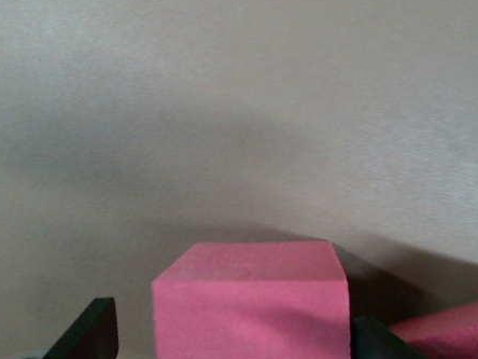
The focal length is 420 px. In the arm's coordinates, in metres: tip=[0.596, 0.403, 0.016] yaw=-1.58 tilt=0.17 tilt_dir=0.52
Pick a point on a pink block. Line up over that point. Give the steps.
Pink block: at (251, 315)
Going straight down, the gripper lands at: (239, 301)
Offset right in the image ≈ 0.009 m
Offset up in the image ≈ 0.010 m, ignoring height (the point only appears below the landing spot because of the viewpoint)
Image right, in the arm's axes = (cos(yaw), sin(yaw)) = (cos(-1.58), sin(-1.58)) = (-0.009, -1.000)
Image up, in the arm's axes = (-sin(yaw), cos(yaw)) = (1.000, -0.009)
Move = offset right * image right + offset up * image up = 0.009 * (-0.009, -1.000) + 0.010 * (1.000, -0.009) = (0.010, -0.009) m
New position = tip + move = (0.596, 0.403) + (0.010, -0.009) = (0.606, 0.394) m
Distance to move = sqrt(0.010^2 + (-0.009)^2) = 0.013 m
Already lined up (within 0.02 m)? 0.013 < 0.02, so yes
